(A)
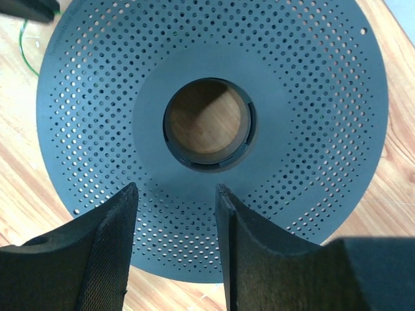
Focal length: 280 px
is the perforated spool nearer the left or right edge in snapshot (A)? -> Right.
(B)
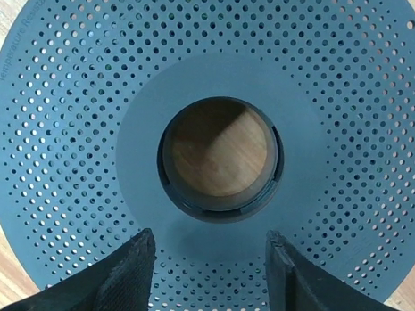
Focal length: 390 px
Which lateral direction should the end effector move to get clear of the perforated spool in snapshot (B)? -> Right.
